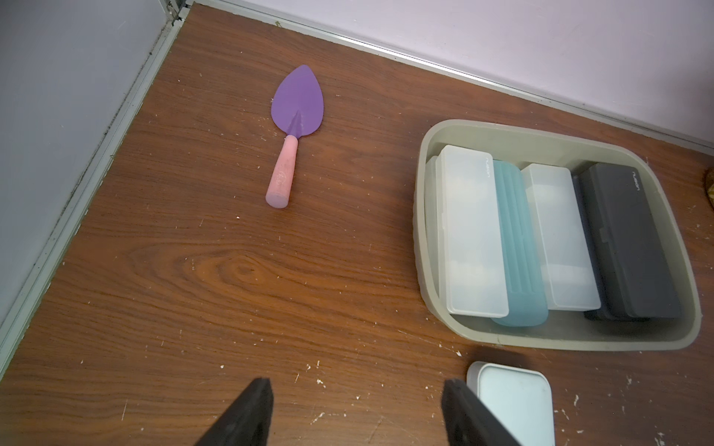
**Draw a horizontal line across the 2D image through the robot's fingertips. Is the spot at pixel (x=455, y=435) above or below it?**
Below.

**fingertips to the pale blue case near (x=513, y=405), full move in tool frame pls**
16.9 cm right; 18.6 cm down; 10.1 cm forward.

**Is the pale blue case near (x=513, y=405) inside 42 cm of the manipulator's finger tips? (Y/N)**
Y.

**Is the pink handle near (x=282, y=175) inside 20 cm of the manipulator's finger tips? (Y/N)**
N.

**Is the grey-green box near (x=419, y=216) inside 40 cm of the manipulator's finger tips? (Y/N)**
Y.

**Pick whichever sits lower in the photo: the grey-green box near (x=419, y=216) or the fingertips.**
The fingertips.

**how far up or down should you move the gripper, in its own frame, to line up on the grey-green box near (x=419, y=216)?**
2.2 cm down.

